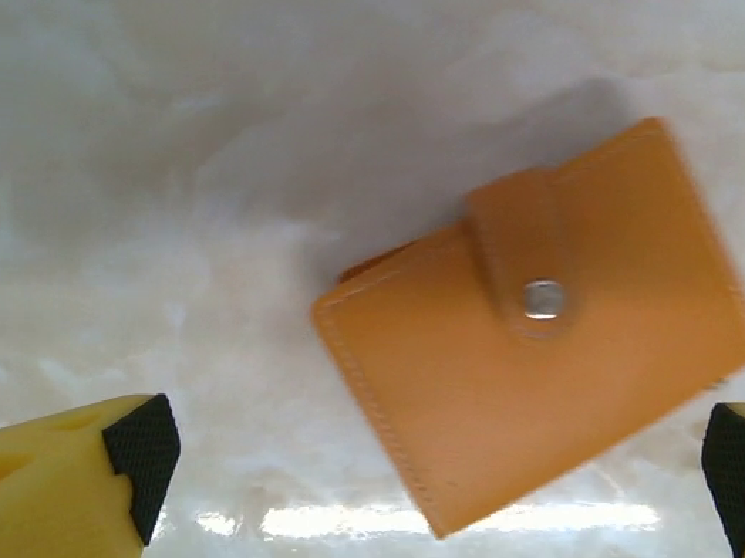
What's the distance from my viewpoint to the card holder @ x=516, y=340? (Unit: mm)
About 141 mm.
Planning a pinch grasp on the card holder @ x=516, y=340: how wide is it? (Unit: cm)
Something like 10.2 cm.
